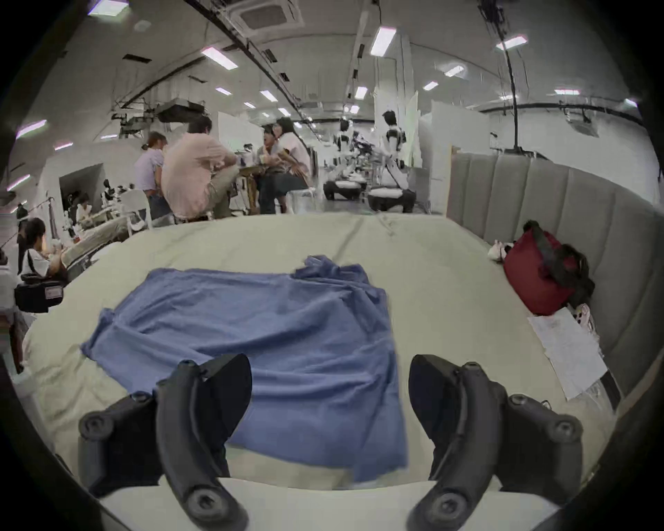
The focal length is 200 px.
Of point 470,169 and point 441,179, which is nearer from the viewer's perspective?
point 470,169

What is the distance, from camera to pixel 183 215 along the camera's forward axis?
1159 millimetres

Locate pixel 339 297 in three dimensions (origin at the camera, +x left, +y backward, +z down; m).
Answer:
(-0.012, -0.316, 0.052)

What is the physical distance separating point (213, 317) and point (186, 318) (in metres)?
0.057

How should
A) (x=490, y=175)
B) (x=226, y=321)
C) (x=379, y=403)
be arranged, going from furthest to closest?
(x=490, y=175), (x=226, y=321), (x=379, y=403)

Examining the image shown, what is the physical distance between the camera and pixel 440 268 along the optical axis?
0.458m

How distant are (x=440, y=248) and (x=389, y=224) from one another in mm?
245

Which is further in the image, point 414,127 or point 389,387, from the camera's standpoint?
point 414,127

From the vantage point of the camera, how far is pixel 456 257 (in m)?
0.513

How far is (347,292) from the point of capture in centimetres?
33.6

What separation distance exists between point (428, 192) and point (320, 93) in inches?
264.09

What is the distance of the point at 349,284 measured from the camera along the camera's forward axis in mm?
378

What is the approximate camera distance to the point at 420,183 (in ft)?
9.675

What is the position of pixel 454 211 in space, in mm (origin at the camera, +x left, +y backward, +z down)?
(-593, -813, -262)

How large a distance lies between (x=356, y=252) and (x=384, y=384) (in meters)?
0.384

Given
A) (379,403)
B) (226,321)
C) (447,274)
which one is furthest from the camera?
(447,274)

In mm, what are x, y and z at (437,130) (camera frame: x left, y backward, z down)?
(-1500, -2101, -1929)

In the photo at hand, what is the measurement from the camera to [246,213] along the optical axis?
8.693ft

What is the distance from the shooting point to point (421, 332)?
0.943ft

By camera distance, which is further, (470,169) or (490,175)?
(470,169)

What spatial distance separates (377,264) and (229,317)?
35.2 centimetres

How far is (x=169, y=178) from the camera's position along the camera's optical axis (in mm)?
1017

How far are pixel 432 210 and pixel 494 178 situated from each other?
247.2 cm
